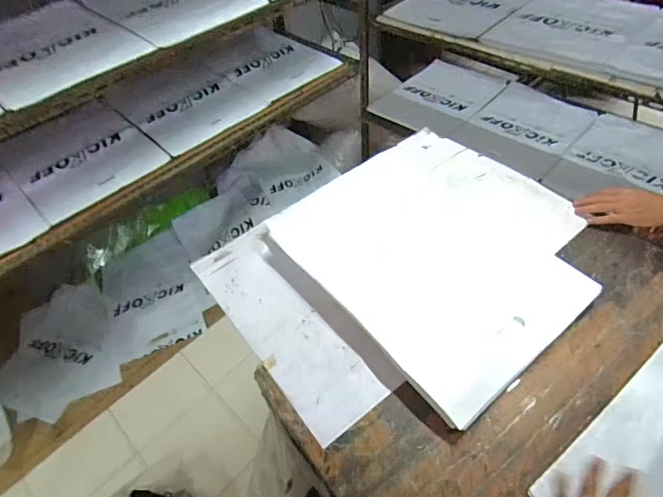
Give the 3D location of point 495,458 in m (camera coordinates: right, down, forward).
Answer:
(0.237, 0.303, 0.629)

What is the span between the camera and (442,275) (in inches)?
32.34

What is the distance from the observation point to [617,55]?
4.134 ft

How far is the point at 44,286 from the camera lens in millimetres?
1854

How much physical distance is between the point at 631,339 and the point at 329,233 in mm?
583

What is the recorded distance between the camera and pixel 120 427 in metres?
1.602

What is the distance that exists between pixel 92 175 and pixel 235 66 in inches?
26.72

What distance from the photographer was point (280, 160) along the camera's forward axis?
2.221 m

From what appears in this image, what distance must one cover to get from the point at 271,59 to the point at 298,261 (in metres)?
1.202

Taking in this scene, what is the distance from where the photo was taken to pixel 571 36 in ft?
4.520

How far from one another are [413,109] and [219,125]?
0.809 meters

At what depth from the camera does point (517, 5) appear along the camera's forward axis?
1547 millimetres

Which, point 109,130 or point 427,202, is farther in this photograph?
point 109,130

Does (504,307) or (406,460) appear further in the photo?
(504,307)

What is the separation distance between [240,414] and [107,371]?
23.67 inches

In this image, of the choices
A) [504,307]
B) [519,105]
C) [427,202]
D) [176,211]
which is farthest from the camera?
[176,211]

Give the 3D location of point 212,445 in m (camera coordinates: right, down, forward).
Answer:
(-0.416, 0.688, 1.524)

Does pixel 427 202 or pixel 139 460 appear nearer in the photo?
pixel 427 202

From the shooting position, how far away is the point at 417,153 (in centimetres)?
110.4

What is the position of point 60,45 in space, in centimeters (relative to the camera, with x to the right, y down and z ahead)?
(-78.0, -58.6, 125.4)

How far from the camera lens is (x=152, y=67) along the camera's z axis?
4.803 ft

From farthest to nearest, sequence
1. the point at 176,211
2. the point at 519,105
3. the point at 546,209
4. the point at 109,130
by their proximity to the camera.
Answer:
the point at 176,211 → the point at 519,105 → the point at 109,130 → the point at 546,209

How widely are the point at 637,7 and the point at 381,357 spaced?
1.484 meters
